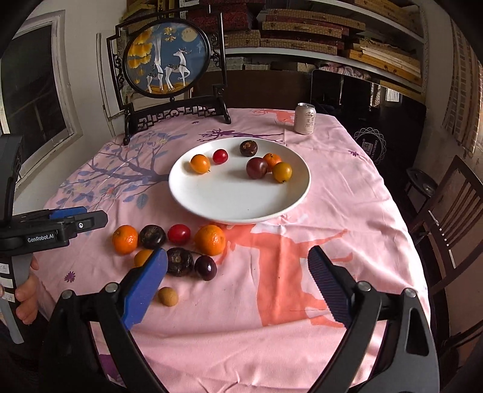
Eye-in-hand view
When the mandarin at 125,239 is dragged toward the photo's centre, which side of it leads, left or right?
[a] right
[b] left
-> [a]
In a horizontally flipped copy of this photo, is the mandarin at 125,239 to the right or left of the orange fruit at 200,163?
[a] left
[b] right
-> [b]
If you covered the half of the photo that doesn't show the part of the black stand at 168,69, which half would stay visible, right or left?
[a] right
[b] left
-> [b]
